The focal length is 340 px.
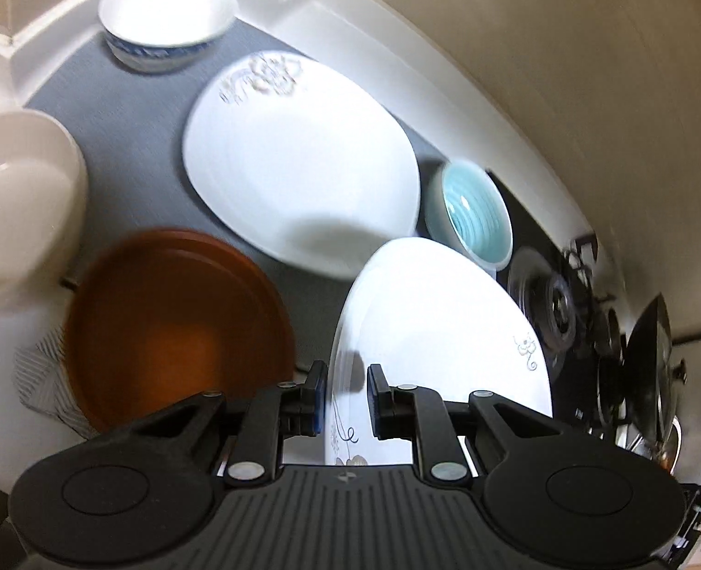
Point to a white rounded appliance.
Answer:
(25,198)

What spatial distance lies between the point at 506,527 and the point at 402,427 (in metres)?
0.060

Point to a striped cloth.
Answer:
(39, 374)

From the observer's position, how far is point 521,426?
80 mm

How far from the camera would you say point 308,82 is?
287mm

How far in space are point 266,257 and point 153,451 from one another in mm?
192

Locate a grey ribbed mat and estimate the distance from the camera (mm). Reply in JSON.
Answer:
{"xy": [136, 180], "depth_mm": 197}

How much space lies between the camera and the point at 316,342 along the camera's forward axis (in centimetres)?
24.9

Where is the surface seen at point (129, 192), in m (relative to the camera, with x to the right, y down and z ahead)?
(-0.149, -0.063, 0.193)

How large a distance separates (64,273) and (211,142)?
136mm

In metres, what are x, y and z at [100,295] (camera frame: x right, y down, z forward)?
(-0.152, 0.006, 0.170)

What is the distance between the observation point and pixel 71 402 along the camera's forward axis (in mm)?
142

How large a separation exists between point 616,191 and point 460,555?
72.3 cm

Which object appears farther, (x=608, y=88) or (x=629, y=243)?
(x=629, y=243)

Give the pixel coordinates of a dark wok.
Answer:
(647,351)

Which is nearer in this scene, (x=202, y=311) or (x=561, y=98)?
(x=202, y=311)

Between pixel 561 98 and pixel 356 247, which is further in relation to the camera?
pixel 561 98

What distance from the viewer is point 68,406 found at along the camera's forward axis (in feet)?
0.459

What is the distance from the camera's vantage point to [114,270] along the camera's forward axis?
0.178 meters

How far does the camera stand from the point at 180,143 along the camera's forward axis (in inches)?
8.71

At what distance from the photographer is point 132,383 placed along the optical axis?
0.555 feet
